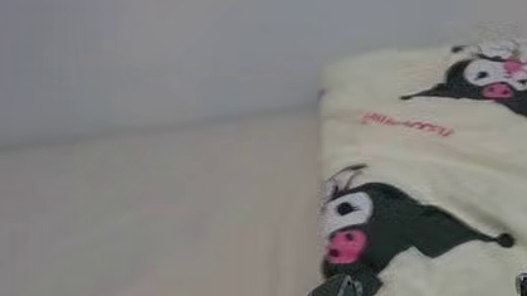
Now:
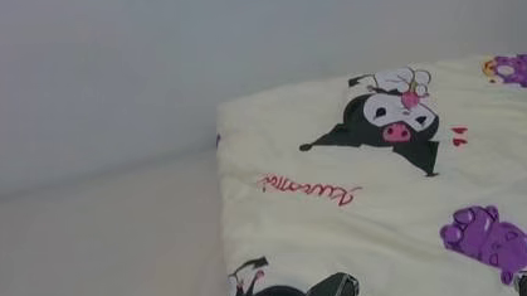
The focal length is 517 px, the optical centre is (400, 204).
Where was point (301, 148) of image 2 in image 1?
[402, 97]
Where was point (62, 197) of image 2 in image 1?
[176, 135]
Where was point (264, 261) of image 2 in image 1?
[364, 165]
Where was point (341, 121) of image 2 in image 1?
[442, 80]
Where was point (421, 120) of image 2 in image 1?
[524, 82]
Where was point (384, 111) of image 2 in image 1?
[485, 74]
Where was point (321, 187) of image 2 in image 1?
[421, 124]
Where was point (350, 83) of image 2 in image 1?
[453, 50]
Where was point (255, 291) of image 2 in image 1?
[353, 186]
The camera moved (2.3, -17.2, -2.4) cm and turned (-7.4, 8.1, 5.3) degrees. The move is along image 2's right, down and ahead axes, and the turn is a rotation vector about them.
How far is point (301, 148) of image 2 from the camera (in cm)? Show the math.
In image 1: (402, 97)
Lens distortion: small
With the camera's turn undone = (402, 97) rotated by (7.4, -8.1, -5.3) degrees = (314, 27)
Shift in y = 27 - 148 = -121 px
Pixels from centre = 27 - 204 = -177 px
Depth = (focal length · move down - pixels from centre · move ahead) / shift = (517 · (-17.2) - (-177) · (-2.4)) / (-121) = (-8892.4 - 424.8) / (-121) = -9317.2 / (-121) = 77.0 cm
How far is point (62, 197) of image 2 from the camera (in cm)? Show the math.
In image 1: (176, 135)
Lens distortion: small
With the camera's turn undone = (176, 135) rotated by (7.4, -8.1, -5.3) degrees = (66, 84)
Shift in y = 84 - 197 = -113 px
Pixels from centre = 84 - 204 = -120 px
Depth = (focal length · move down - pixels from centre · move ahead) / shift = (517 · (-17.2) - (-120) · (-2.4)) / (-113) = (-8892.4 - 288) / (-113) = -9180.4 / (-113) = 81.2 cm
